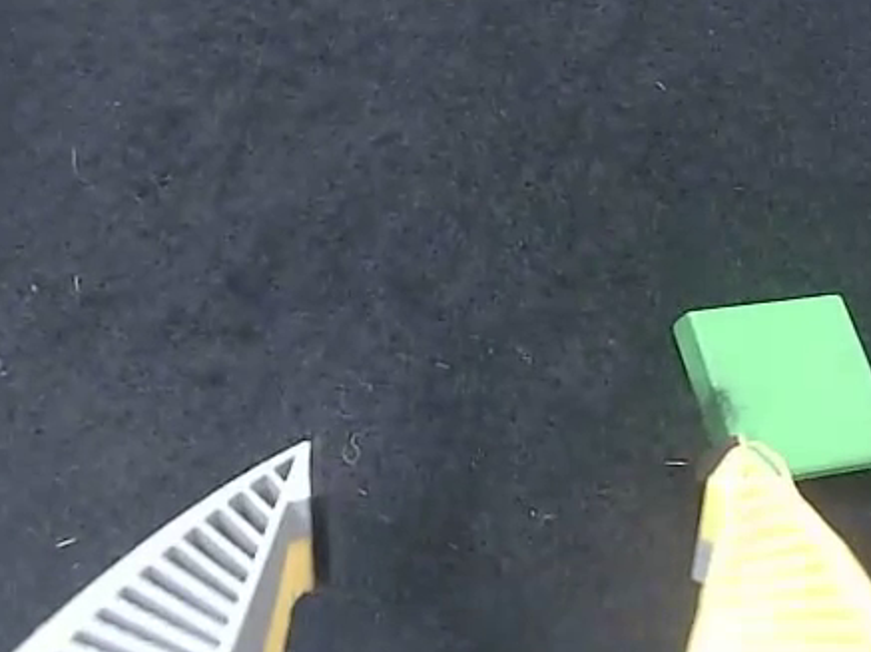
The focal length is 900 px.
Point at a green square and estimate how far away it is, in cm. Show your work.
Location: (786, 385)
Edge pixels: (757, 304), (818, 474)
Apparent size = √((818 − 757)² + (474 − 304)²) = 181 px
Physical size ≈ 3.4 cm
Distance = focal length × physical size ÷ apparent size = 900 × 3.4 ÷ 181 = 16.9 cm
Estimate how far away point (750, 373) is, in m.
0.17
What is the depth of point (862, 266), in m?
0.20
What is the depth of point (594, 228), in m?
0.19
